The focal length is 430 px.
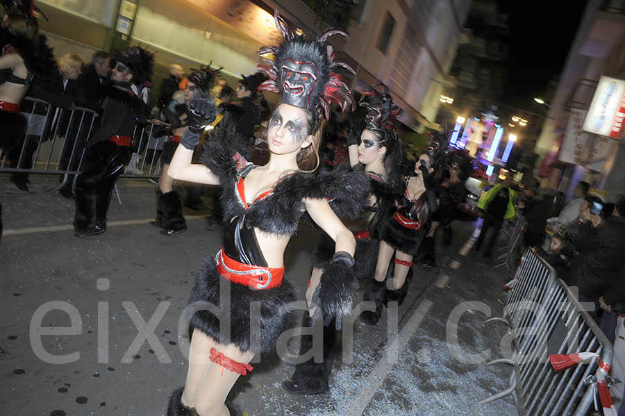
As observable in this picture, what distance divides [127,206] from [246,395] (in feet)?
14.4

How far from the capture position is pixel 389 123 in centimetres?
475

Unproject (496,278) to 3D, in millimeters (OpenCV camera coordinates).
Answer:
(4341, 1658, 10180)

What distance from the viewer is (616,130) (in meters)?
11.9

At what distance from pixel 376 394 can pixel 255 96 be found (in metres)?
4.98

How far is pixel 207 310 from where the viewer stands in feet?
7.93

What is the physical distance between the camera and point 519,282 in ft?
23.1

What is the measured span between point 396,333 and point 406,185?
6.11 feet

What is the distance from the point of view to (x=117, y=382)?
10.2 ft

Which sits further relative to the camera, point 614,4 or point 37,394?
point 614,4

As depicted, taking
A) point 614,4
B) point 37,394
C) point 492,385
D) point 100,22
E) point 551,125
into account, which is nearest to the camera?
point 37,394

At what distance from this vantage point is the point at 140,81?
18.1ft

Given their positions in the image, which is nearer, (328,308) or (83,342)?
(328,308)

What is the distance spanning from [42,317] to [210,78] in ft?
13.9

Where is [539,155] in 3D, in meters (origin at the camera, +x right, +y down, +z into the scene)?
(17.27, -4.02, 32.81)

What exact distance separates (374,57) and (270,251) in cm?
2032

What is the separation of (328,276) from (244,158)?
1.02 m

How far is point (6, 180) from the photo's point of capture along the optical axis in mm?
6312

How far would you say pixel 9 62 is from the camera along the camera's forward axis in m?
4.55

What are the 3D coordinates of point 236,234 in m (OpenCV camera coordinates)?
(-0.43, 0.15, 2.46)

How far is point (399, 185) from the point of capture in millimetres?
5070

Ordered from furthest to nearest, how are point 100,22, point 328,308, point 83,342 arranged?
point 100,22 > point 83,342 > point 328,308

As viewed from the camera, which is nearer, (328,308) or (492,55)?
(328,308)
